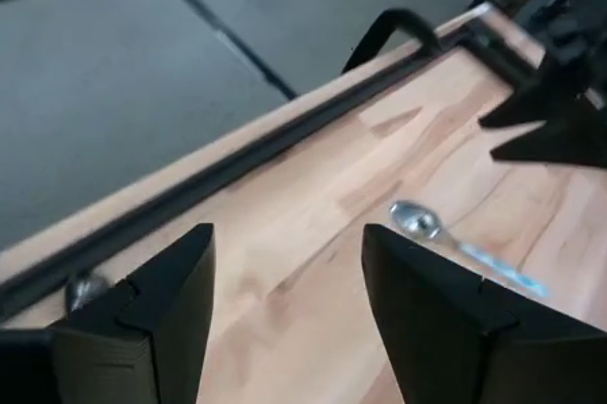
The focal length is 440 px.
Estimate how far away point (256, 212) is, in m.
0.392
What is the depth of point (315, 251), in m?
0.388
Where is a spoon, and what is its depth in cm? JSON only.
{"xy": [417, 222], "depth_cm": 44.1}
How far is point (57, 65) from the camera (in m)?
1.490
